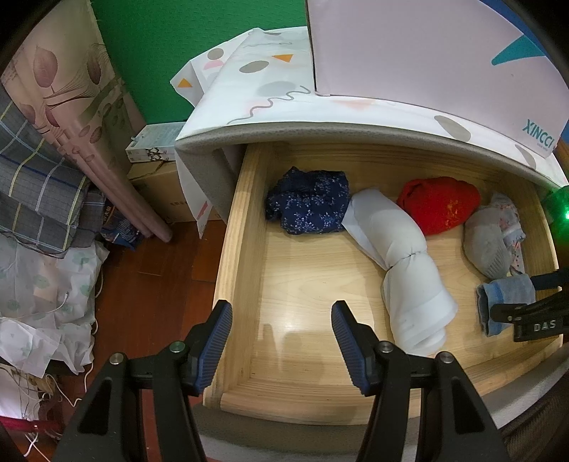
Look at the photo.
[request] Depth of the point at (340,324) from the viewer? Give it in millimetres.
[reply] 98
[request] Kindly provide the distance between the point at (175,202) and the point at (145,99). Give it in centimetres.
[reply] 32.3
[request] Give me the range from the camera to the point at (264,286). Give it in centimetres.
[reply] 21.8
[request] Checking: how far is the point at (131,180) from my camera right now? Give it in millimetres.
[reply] 461
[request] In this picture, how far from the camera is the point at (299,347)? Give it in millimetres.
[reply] 189
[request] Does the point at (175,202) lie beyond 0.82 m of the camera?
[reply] no
